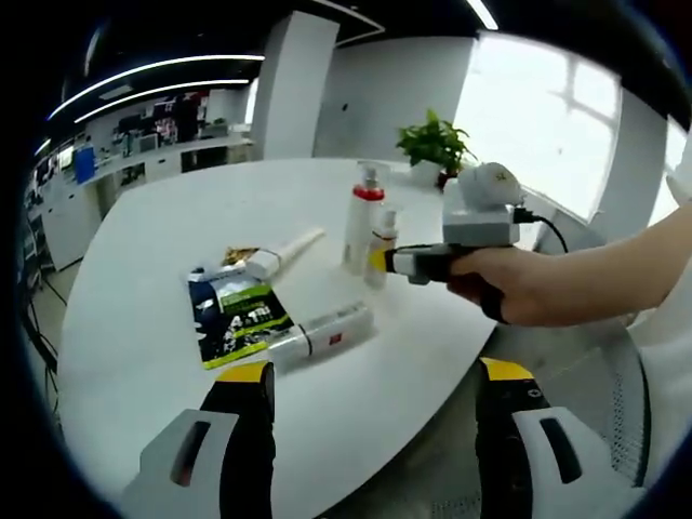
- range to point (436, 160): 0.91 metres.
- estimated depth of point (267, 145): 2.24 metres.
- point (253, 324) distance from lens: 0.23 metres.
